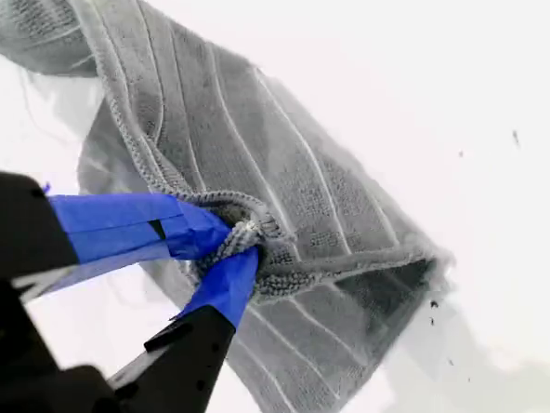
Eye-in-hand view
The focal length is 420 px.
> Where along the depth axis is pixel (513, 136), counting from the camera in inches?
~7.3 inches.
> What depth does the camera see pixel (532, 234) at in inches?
~7.1 inches.
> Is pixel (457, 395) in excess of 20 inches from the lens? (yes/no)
No.
